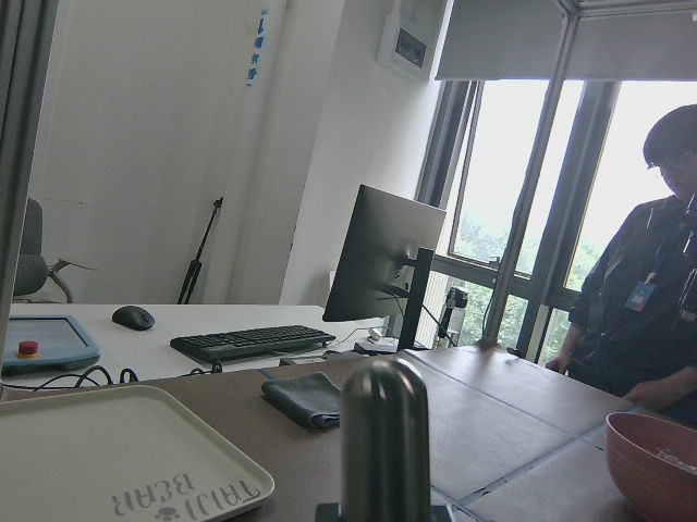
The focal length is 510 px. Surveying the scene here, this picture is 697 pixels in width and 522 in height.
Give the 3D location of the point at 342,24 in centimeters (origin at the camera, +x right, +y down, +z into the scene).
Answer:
(-3.1, -112.1, 236.6)

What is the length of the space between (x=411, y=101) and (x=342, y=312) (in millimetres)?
2014

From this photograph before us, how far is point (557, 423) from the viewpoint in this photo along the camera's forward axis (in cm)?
90.8

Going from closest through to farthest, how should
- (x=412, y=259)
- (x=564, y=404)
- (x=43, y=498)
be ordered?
1. (x=43, y=498)
2. (x=564, y=404)
3. (x=412, y=259)

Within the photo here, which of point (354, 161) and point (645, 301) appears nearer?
point (645, 301)

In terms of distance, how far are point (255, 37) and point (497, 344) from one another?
2.020 m

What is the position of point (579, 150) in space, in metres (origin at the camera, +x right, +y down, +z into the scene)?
(1.197, -0.589, 2.625)

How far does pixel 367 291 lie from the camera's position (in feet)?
4.058

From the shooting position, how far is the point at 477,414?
0.868 m

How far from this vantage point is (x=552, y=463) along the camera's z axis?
0.734 metres

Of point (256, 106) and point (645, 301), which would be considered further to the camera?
point (256, 106)

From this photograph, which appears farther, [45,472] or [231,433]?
[231,433]

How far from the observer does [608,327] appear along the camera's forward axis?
1.449 m

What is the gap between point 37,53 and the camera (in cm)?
50.5

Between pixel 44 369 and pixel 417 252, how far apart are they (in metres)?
0.924

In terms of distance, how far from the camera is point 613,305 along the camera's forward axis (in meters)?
1.456

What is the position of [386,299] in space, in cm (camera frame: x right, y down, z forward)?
(9.7, 9.4, 132.8)

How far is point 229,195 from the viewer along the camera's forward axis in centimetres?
262.5

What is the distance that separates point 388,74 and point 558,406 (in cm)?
211.7

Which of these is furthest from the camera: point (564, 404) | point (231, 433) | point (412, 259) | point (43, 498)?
point (412, 259)

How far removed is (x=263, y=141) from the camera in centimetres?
260.1

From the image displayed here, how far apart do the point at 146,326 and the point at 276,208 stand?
1.390 metres

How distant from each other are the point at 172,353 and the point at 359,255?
460 mm
